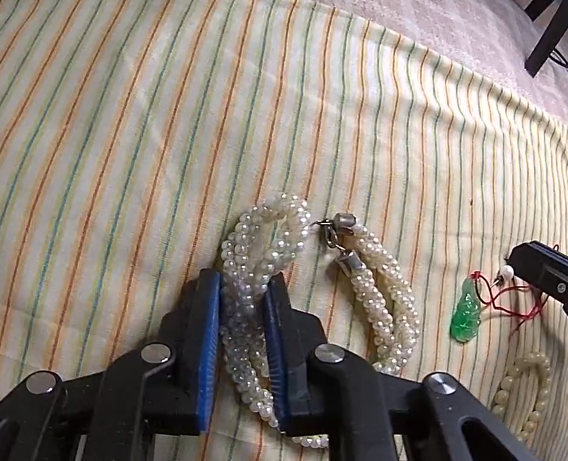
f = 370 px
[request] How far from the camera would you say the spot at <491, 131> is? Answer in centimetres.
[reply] 19.0
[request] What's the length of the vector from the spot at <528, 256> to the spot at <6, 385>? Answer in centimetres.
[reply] 23.9
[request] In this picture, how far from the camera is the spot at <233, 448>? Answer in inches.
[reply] 4.4
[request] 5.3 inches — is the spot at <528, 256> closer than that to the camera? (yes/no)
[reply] no
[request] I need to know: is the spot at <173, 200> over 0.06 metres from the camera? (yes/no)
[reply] yes
